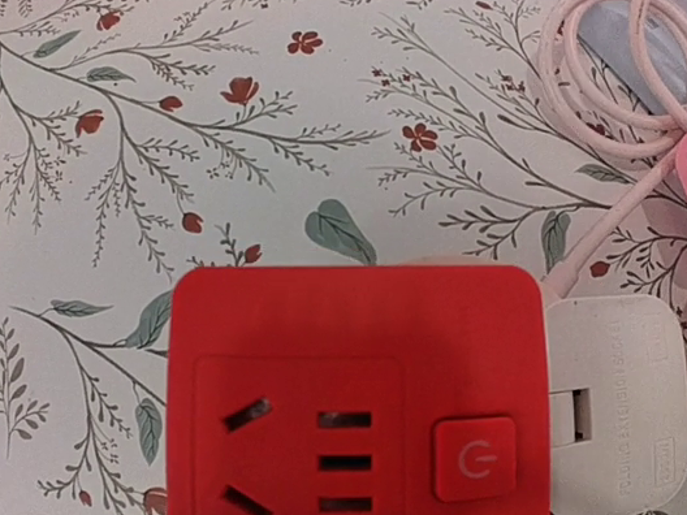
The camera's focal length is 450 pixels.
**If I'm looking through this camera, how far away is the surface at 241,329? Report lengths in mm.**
~64 millimetres

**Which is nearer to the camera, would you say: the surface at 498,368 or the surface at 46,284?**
The surface at 498,368

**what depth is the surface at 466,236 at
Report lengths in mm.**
~164 millimetres

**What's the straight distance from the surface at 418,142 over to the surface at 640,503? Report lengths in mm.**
~154 millimetres

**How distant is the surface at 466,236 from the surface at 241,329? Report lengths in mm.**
~119 millimetres

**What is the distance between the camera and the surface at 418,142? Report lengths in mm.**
~177 millimetres

